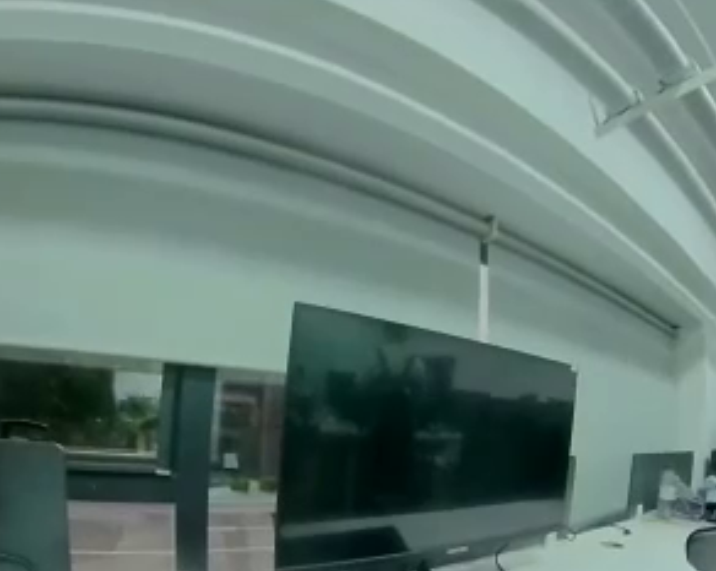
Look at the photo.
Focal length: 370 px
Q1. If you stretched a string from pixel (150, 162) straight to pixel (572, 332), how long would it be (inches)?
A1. 63.2 inches

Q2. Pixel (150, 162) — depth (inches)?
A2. 36.4 inches

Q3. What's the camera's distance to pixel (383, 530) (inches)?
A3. 17.8 inches

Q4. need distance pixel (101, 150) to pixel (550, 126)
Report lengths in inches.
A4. 50.5 inches

